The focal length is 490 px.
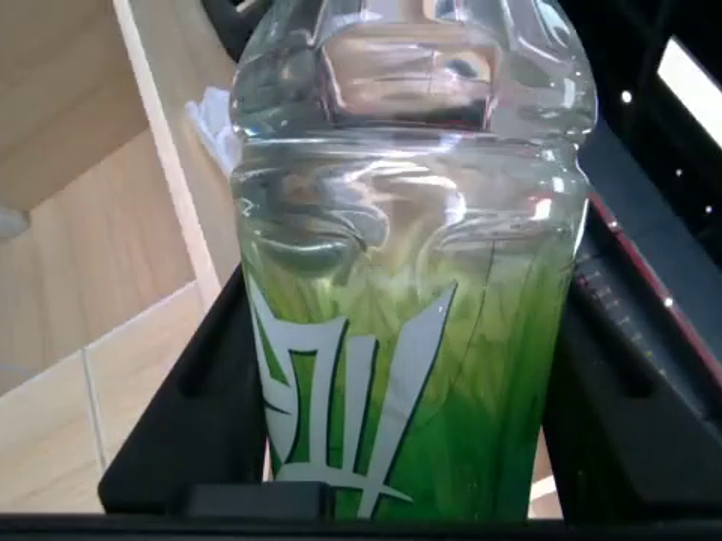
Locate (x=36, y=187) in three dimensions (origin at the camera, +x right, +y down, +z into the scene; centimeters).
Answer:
(-78.1, -20.1, 119.5)

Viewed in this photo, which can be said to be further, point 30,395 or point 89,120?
point 89,120

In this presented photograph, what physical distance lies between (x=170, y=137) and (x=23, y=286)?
1149 mm

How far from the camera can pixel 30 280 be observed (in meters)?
1.312

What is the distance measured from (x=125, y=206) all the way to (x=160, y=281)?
261 mm

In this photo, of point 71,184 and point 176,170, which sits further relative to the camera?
point 71,184

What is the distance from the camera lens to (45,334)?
4.028 feet

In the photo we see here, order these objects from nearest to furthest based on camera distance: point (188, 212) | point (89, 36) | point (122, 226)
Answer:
point (188, 212) → point (89, 36) → point (122, 226)

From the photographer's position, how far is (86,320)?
117.6 cm

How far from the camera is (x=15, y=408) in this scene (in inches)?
17.67

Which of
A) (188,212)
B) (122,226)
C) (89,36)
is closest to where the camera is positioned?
(188,212)

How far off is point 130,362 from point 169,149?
189mm

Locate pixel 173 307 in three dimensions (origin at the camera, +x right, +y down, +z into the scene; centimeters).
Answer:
(-14.8, 2.9, 39.3)

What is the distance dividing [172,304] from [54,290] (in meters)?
1.066

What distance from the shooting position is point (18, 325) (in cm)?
128.1

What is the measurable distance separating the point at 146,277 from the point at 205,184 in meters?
0.763

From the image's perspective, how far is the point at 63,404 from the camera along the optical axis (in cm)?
42.1

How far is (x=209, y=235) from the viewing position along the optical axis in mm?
412

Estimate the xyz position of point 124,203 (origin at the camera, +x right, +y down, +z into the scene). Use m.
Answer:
(-0.590, -0.166, 1.237)

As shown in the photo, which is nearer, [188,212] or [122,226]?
[188,212]

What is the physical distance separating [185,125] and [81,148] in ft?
2.732

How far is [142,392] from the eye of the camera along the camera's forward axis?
1.264 feet

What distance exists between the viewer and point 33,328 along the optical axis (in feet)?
4.118
